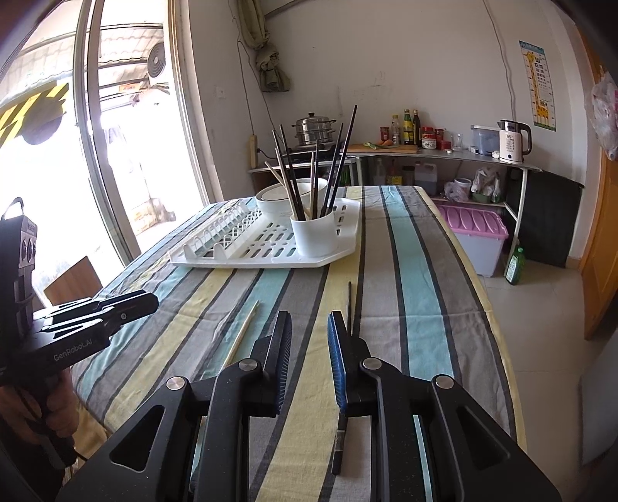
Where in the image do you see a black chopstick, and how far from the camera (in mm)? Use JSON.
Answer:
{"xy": [349, 305], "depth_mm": 274}

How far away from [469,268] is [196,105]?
1476 millimetres

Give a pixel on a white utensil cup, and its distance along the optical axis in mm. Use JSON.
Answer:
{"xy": [314, 234], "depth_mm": 337}

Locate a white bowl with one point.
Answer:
[284,200]

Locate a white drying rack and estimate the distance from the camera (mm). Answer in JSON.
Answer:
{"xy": [270, 250], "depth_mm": 412}

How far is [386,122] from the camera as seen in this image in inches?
53.95

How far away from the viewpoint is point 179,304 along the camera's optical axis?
0.32m

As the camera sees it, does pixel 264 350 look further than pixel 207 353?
No

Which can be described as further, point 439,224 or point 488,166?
point 488,166

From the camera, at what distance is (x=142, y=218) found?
9.911 feet

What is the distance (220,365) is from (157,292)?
9.09 inches

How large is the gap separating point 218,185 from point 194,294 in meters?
1.15

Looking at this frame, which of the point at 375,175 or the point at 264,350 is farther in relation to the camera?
the point at 375,175

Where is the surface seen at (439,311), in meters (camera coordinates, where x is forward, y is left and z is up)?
(0.236, -0.150, -0.059)

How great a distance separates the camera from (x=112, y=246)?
881 mm

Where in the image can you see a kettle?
(511,141)

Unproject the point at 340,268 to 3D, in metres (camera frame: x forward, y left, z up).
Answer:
(0.342, -0.049, -0.013)

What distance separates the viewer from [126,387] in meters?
0.19

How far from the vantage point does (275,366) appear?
0.08 meters

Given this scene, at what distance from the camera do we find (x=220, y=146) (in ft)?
4.06

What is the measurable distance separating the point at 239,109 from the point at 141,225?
279.6 cm

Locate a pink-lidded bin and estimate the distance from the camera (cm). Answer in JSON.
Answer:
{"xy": [477, 234], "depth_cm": 104.3}

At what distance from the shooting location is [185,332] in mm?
269
